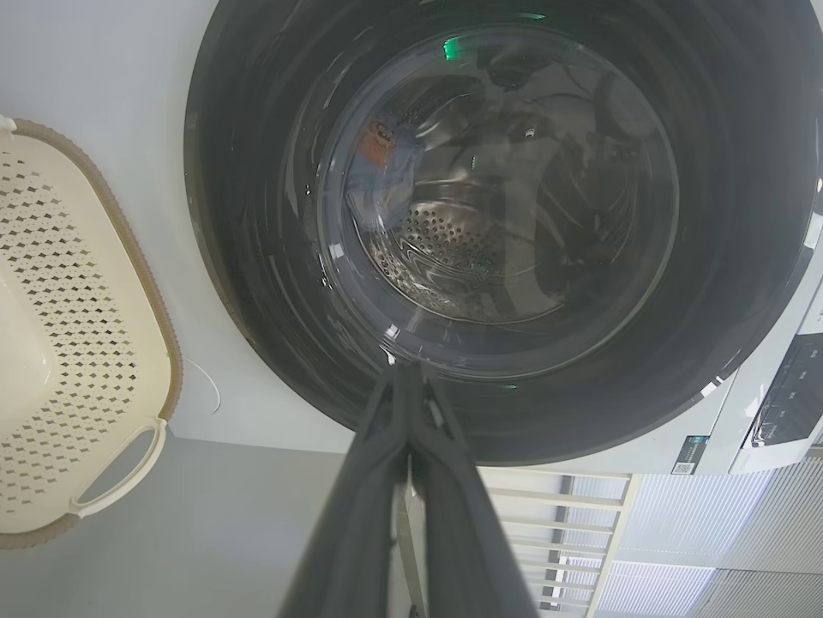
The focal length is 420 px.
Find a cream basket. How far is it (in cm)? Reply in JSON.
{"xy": [26, 354], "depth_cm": 40.3}
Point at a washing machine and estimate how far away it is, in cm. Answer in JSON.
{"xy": [536, 264], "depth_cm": 38.4}
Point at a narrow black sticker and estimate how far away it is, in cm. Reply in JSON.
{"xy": [692, 449], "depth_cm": 43.1}
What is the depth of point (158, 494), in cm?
55.9
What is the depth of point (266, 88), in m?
0.279
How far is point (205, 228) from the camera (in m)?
0.341
